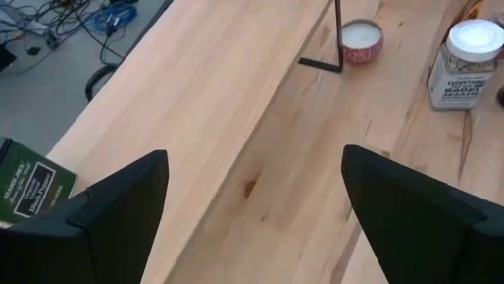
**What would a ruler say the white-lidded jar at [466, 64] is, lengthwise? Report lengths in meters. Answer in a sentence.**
I make the white-lidded jar at [466, 64] about 0.108 m.

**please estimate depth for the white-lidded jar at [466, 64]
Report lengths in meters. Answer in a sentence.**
It's roughly 0.308 m from the lens.

